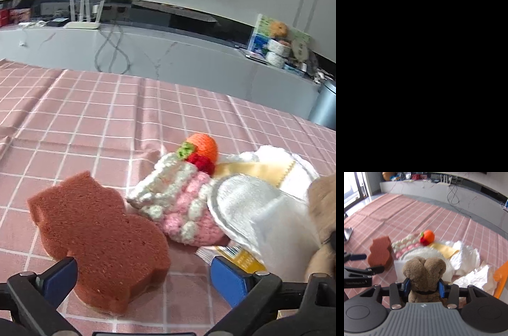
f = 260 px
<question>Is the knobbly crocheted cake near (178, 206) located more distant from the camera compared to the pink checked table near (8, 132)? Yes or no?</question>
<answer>No.</answer>
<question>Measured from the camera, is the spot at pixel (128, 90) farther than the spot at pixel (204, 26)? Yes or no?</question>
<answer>No.</answer>
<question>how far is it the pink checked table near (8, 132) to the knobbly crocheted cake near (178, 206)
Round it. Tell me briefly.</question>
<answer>I'd say 25 centimeters.</answer>
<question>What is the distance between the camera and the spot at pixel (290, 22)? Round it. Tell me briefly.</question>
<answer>145 centimeters or so.</answer>
